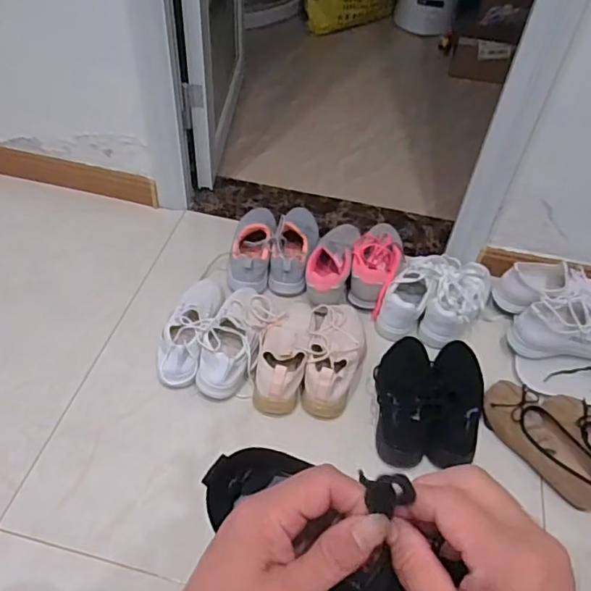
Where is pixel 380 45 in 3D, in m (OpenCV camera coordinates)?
(0.309, -0.908, 1.991)

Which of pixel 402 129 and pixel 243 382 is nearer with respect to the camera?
pixel 243 382

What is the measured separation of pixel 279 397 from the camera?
3.049 ft

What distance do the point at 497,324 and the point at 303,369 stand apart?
434mm

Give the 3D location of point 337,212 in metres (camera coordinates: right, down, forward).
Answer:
(0.103, -0.203, 1.340)

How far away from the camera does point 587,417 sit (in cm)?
93.1

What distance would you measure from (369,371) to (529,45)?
0.610 metres

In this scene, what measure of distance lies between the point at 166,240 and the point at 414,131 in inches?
33.08

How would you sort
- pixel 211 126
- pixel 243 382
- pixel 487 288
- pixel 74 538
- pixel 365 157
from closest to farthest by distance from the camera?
1. pixel 74 538
2. pixel 243 382
3. pixel 487 288
4. pixel 211 126
5. pixel 365 157

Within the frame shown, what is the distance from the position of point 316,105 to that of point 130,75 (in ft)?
2.542

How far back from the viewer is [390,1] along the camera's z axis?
2.044 metres

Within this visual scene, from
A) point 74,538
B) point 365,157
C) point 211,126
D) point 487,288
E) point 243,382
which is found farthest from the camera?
point 365,157

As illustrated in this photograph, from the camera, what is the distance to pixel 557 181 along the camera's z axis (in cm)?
105.3

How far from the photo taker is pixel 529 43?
88.3 cm

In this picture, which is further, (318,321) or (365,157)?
(365,157)

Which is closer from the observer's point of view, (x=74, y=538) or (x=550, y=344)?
(x=74, y=538)

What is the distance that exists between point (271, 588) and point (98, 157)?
119.2 centimetres

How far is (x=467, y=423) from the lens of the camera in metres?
0.910

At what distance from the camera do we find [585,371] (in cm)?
102.8

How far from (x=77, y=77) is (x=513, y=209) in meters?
0.950

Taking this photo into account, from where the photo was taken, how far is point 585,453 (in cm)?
87.5

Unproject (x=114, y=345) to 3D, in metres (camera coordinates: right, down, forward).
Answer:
(-0.343, 0.094, 1.042)

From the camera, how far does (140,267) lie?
1145 millimetres
